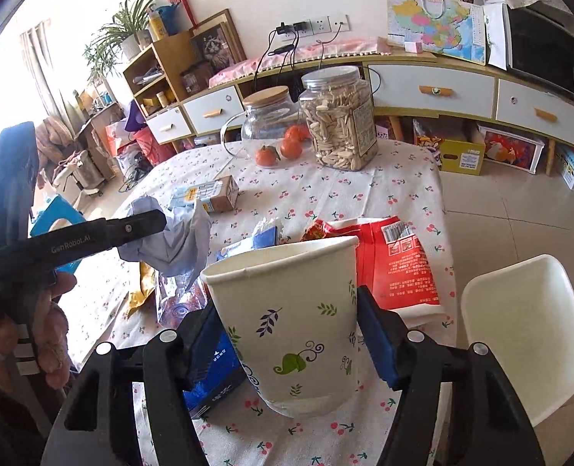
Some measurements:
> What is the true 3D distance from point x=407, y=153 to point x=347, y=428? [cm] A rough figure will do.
roughly 39 cm
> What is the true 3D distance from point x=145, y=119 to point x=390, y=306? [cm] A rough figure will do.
roughly 165 cm
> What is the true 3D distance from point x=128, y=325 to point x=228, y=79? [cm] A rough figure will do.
roughly 106 cm
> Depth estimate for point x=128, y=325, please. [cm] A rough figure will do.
It's roughly 27 cm from the lens.
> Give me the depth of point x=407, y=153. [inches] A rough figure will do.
14 in from the camera.
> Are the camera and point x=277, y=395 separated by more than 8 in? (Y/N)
N
